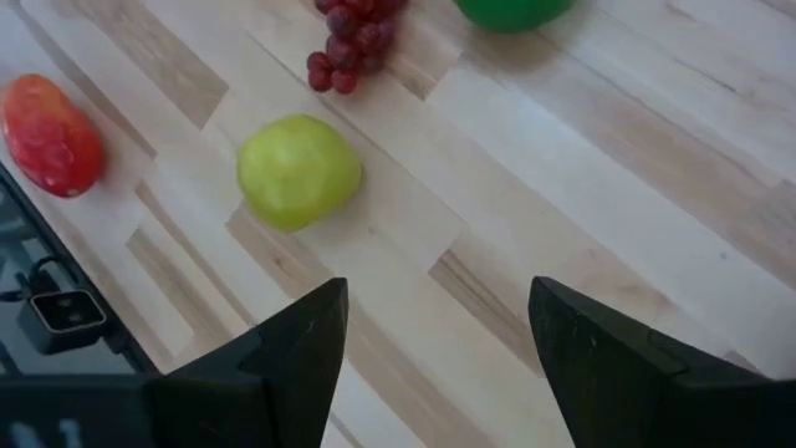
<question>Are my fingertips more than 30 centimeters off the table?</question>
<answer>no</answer>
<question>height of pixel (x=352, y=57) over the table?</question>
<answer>3.5 centimeters</answer>
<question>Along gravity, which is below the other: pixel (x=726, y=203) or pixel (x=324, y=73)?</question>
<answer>pixel (x=726, y=203)</answer>
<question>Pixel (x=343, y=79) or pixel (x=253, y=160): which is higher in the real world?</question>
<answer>pixel (x=253, y=160)</answer>
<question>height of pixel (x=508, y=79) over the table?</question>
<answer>0.0 centimeters</answer>
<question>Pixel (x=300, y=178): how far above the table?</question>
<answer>6.3 centimeters</answer>
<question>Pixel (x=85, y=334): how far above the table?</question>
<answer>3.5 centimeters</answer>
